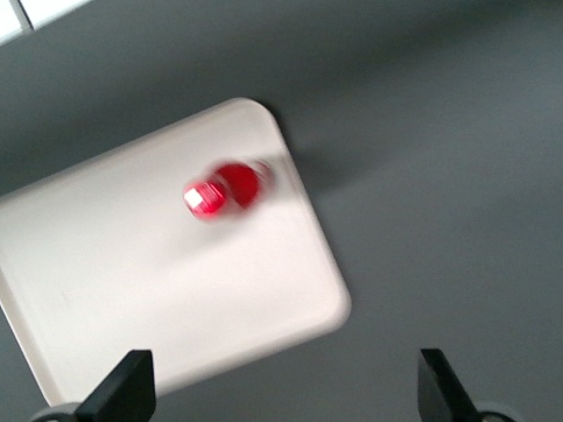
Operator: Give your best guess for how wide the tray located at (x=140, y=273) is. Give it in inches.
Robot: Around 14.8 in
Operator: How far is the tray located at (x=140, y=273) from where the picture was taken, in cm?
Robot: Around 50.0 cm
